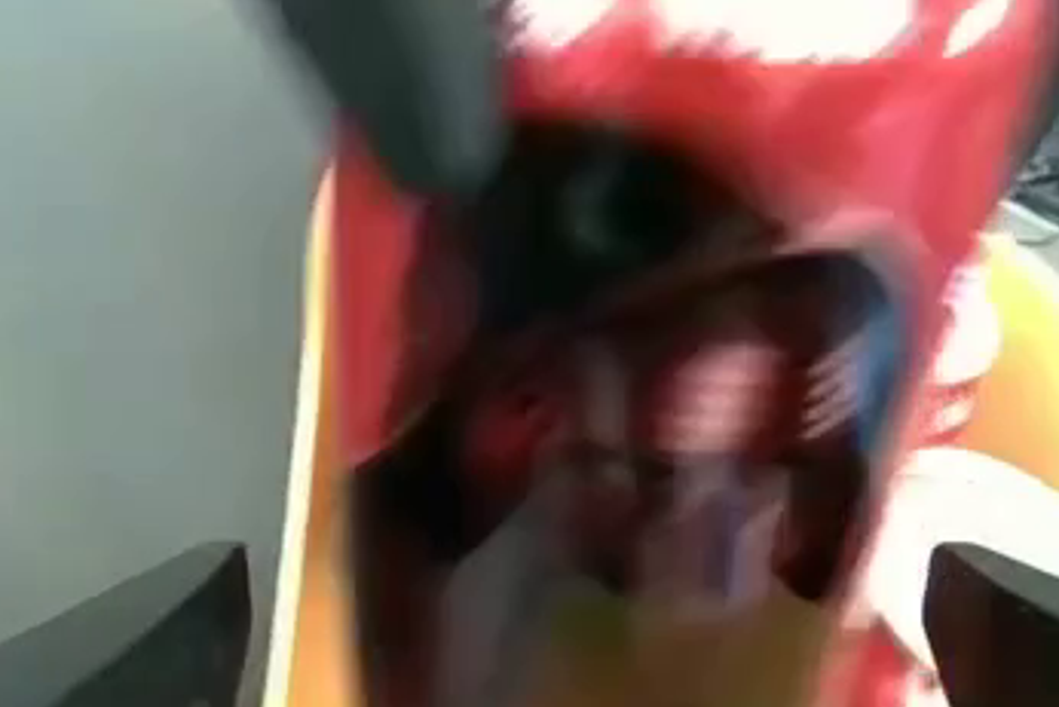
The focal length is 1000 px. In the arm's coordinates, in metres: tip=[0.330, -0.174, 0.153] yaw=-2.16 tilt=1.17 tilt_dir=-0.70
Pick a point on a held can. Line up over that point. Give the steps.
Held can: at (693, 322)
Going straight down, the gripper lands at: (585, 585)
Offset right in the image ≈ -0.002 m
Offset up in the image ≈ 0.000 m
Image right, in the arm's axes = (cos(yaw), sin(yaw)) = (cos(-2.16), sin(-2.16)) = (-0.556, -0.831)
Image up, in the arm's axes = (-sin(yaw), cos(yaw)) = (0.831, -0.556)
Move = offset right · image right + offset up · image up = -0.002 · (-0.556, -0.831) + 0.000 · (0.831, -0.556) = (0.001, 0.002) m
Target = tip + move = (0.330, -0.174) + (0.001, 0.002) = (0.331, -0.172) m
Length of the move = √(0.001² + 0.002²) = 0.002 m
Lined up already (within 0.02 m)? 0.002 < 0.02, so yes
